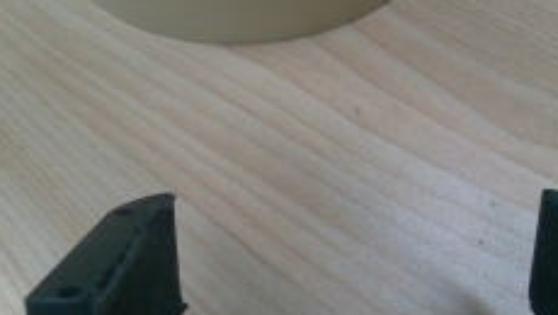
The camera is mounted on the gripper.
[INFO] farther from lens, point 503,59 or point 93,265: point 503,59
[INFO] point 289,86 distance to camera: 15 centimeters
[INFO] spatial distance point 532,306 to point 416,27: 9 centimeters
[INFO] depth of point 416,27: 16 centimeters
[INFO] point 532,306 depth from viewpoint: 11 centimeters
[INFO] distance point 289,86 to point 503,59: 6 centimeters
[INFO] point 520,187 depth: 13 centimeters
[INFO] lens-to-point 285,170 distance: 13 centimeters
